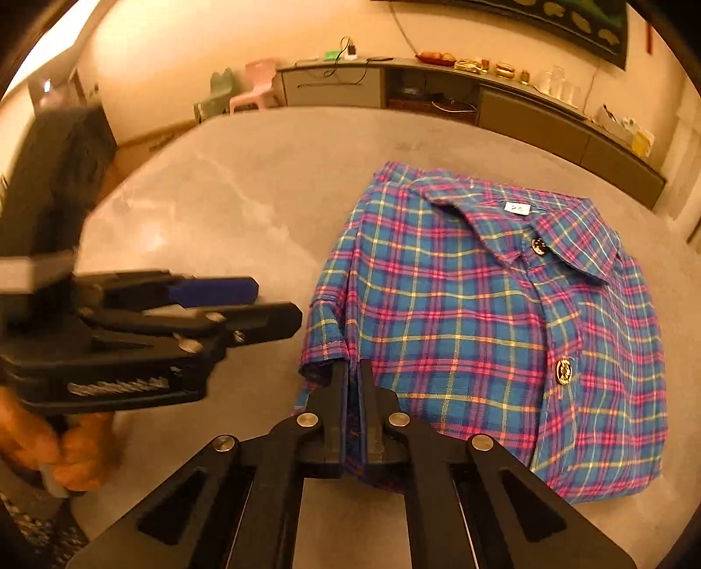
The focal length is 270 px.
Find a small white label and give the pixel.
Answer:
(517,208)

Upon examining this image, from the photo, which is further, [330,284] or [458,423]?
[330,284]

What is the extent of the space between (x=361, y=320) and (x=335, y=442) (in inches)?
2.85

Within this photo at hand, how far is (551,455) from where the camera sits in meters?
0.081

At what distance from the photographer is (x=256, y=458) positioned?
0.196ft

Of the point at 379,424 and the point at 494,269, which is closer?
the point at 379,424

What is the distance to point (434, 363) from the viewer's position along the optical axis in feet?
0.380

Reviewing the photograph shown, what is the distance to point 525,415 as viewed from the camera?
0.097 meters

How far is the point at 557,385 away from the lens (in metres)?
0.098

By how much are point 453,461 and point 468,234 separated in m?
0.145

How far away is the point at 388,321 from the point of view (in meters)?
0.135

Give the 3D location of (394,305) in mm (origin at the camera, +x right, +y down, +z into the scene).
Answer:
(23, 6, 139)

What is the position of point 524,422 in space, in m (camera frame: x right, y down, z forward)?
(0.080, 0.059, 0.095)

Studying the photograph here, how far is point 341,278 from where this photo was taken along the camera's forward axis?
5.58 inches

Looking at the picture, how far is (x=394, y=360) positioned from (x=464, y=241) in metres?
0.094

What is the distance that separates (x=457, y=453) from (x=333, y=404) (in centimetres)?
4.3

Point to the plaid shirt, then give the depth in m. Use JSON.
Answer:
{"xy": [473, 333], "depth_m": 0.121}

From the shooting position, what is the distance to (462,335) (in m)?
0.121

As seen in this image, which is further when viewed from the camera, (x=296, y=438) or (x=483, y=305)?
(x=483, y=305)
